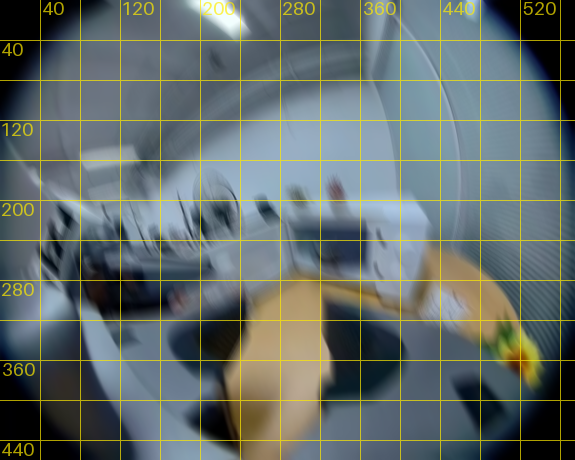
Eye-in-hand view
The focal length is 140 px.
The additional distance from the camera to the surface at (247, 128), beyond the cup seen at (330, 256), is 1.66 meters.
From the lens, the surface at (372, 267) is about 0.35 meters away.
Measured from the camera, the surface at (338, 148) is 1.69 meters away.
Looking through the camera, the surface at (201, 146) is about 2.60 meters away.
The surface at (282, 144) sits 2.01 meters from the camera.
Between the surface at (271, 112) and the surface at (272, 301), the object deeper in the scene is the surface at (271, 112).
